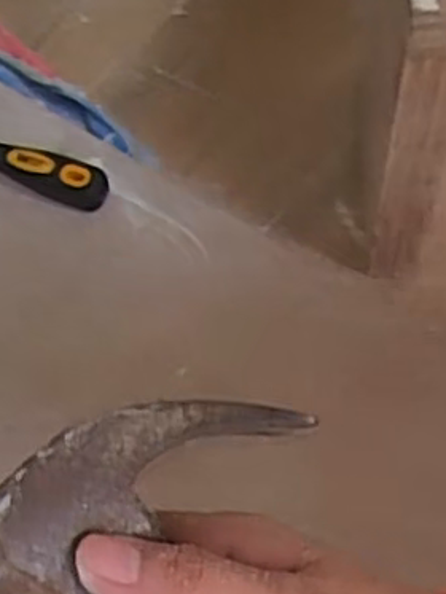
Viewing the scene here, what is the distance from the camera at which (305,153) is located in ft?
2.485

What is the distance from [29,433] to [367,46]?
0.444m

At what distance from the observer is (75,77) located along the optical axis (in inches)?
32.11

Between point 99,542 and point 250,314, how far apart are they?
0.392 m

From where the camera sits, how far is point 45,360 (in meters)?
0.632

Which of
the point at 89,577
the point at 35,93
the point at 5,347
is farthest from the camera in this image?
the point at 35,93

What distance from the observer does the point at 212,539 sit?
26.7 cm

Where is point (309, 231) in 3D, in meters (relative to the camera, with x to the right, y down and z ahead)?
(0.064, -0.048, 0.738)

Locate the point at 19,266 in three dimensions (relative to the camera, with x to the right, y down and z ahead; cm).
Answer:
(-14.0, -2.1, 67.4)

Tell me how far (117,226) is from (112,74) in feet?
0.652

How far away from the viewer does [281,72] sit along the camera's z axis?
826 mm

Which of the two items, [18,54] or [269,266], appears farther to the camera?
[18,54]

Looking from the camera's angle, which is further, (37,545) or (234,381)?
(234,381)

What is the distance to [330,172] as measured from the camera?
749mm

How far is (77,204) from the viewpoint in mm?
687

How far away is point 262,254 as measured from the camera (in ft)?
2.194

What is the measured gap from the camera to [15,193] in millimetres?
698

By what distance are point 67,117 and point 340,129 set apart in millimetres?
210

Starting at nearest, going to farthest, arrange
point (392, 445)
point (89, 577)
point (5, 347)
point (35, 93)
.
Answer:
point (89, 577) < point (392, 445) < point (5, 347) < point (35, 93)

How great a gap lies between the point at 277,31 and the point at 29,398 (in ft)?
1.333

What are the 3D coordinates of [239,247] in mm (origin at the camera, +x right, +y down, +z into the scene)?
(11, -32, 660)

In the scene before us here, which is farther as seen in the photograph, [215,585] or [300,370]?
[300,370]

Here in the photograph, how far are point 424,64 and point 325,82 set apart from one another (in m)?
0.291
